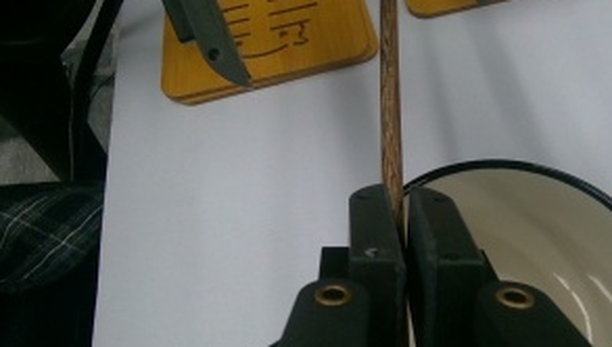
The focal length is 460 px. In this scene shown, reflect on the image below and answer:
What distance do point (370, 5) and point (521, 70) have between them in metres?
0.116

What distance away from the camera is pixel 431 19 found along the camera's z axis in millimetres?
305

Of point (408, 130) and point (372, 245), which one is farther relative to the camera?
point (408, 130)

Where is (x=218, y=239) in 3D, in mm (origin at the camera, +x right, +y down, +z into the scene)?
(-47, 36, 255)

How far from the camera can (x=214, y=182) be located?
275 millimetres

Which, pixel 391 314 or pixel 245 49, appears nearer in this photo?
pixel 391 314

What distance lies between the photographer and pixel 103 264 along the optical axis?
0.263 meters

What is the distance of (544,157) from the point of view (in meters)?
0.235

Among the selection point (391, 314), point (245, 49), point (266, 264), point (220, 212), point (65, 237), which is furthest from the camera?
point (65, 237)

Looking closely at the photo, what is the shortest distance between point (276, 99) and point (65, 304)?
19.0cm

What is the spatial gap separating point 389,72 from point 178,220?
182mm

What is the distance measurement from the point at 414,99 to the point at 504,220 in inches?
5.45

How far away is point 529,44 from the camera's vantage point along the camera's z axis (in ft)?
0.910

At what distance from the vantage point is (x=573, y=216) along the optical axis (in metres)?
0.132

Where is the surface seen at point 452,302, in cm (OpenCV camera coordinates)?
(2.4, 2.1, 7.1)

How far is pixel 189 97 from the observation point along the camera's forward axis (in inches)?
12.09

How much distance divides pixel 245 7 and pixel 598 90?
0.794 ft

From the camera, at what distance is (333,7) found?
32.0 centimetres

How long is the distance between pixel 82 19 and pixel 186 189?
0.572ft

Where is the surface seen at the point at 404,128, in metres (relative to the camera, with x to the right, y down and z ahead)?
(0.058, -0.027, 0.265)

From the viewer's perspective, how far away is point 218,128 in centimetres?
29.5

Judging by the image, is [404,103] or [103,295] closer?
[103,295]

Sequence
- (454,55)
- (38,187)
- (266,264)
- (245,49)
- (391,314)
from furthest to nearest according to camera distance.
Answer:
(38,187) > (245,49) > (454,55) > (266,264) > (391,314)
